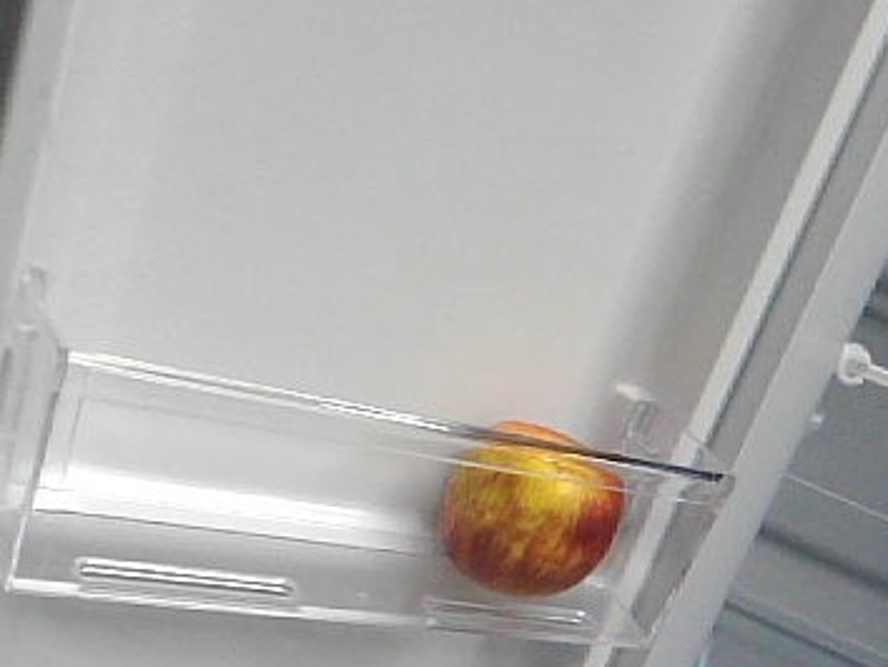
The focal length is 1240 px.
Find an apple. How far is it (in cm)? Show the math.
Pixel: (530, 512)
Edges: (457, 466), (601, 562)
Size in the image = sqrt((601 - 457)**2 + (562 - 466)**2) = 173 px
Physical size ~ 7.1 cm
Depth = focal length * physical size / size in the image = 1240 * 7.1 / 173 = 50.9 cm
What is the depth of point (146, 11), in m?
0.420
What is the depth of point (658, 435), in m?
0.572
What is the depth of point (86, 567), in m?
0.430
